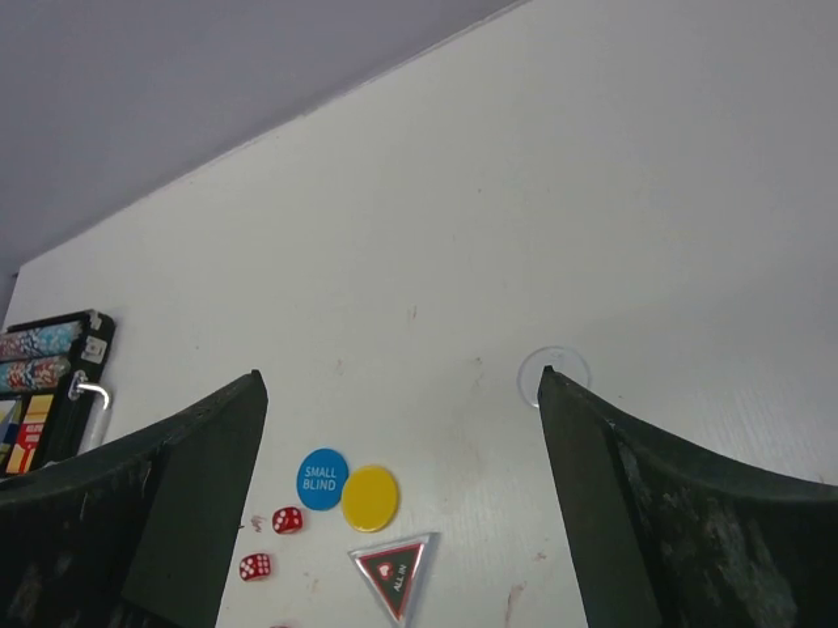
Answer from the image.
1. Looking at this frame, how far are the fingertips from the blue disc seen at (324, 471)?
30.9 centimeters
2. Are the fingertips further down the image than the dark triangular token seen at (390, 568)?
no
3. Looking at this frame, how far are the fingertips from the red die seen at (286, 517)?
32.7 centimeters
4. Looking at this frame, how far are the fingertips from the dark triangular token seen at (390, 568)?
27.1 centimeters
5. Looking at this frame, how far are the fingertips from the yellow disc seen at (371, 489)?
28.0 centimeters
